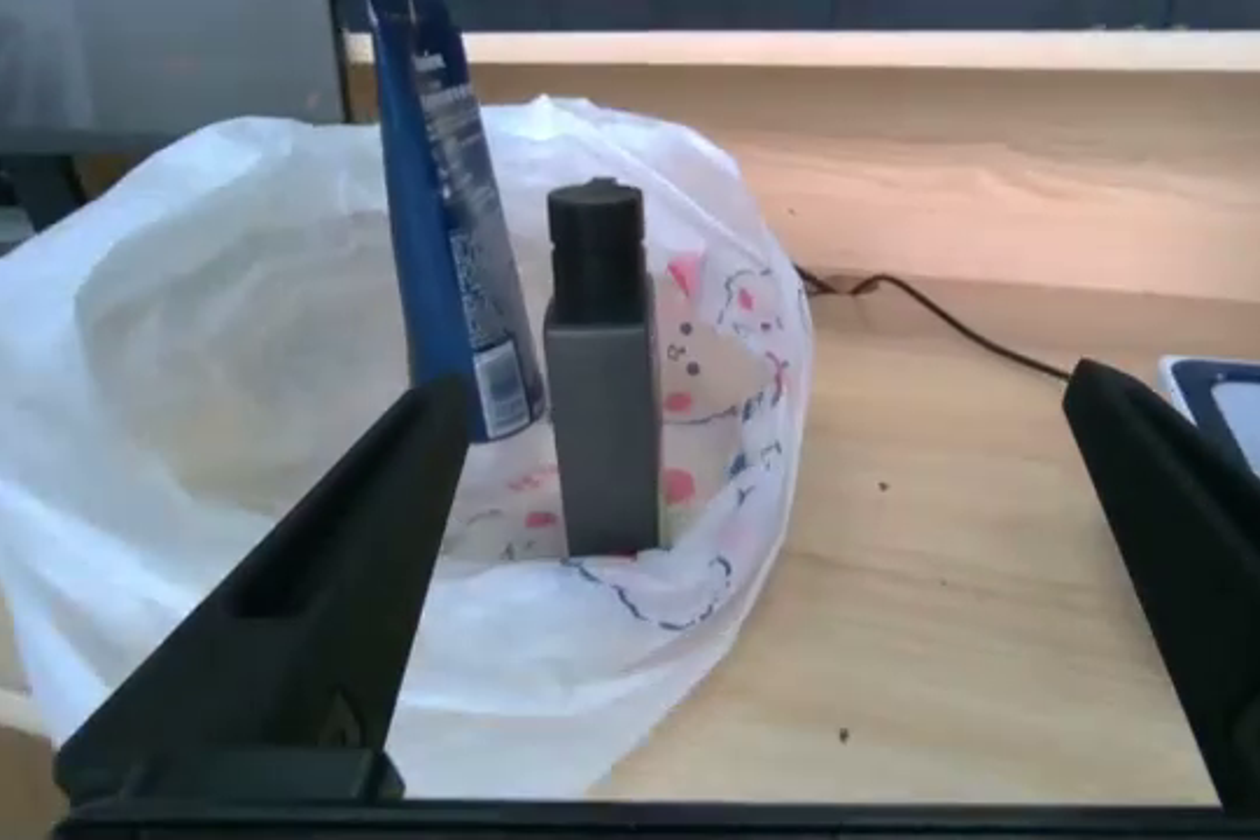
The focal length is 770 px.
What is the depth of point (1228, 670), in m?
0.08
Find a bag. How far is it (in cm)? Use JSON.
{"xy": [192, 351], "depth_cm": 29.5}
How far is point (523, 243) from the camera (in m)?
0.40
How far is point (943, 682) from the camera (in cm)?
24.7
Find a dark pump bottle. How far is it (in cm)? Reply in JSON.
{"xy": [596, 330], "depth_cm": 24.6}
